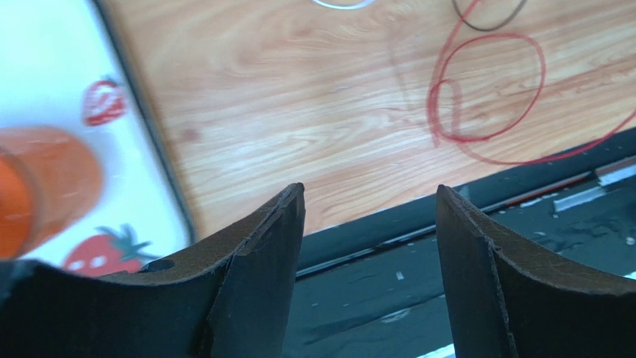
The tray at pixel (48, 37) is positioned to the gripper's left.
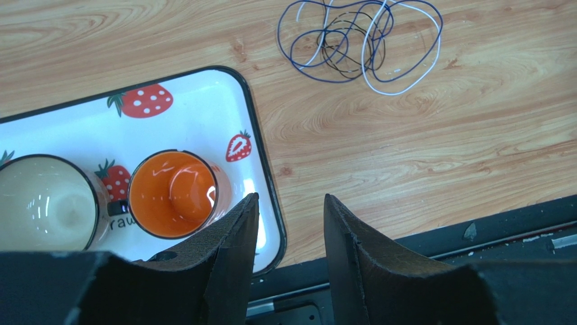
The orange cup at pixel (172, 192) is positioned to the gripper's left.
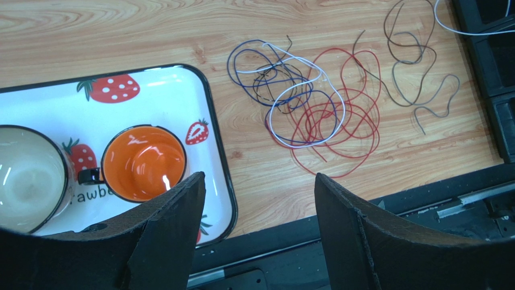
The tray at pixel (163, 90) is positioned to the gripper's left.
